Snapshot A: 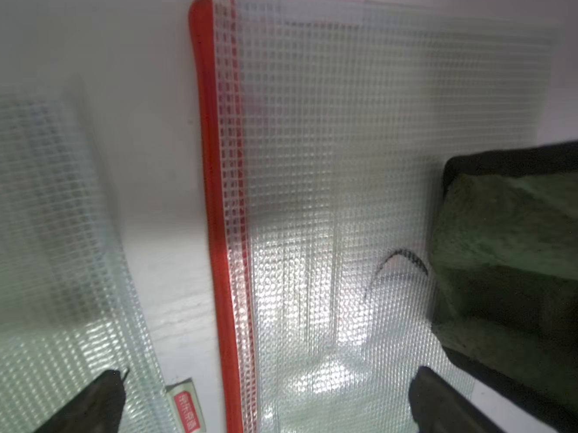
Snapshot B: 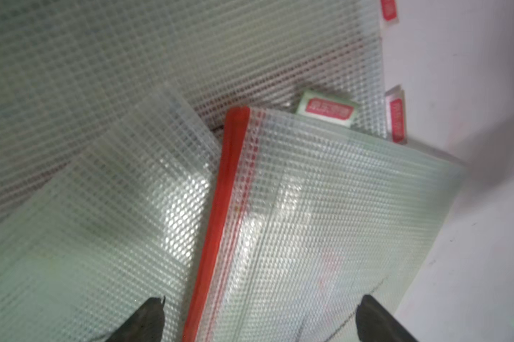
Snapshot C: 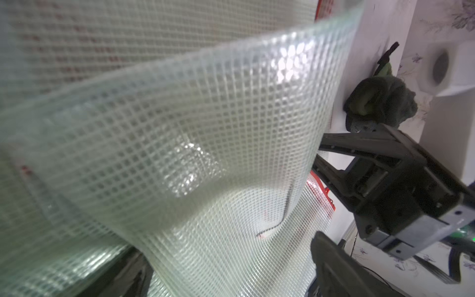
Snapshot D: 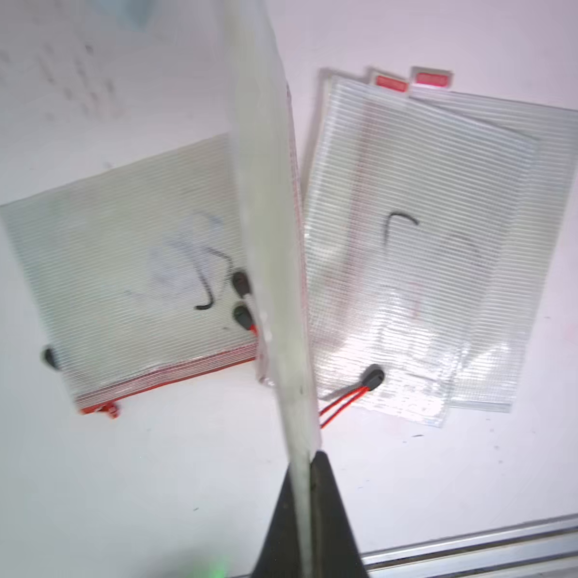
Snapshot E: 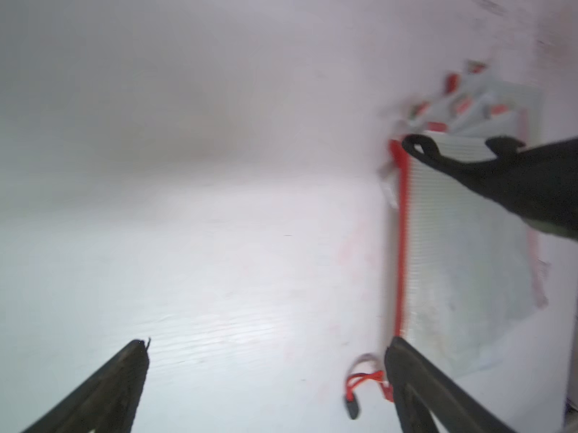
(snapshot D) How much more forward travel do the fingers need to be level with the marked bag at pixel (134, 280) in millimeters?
190

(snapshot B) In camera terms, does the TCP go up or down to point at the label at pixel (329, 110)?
up

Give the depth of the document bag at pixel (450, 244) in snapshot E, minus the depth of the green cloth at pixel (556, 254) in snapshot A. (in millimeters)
170

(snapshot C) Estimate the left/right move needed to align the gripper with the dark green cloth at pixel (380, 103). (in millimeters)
199 right

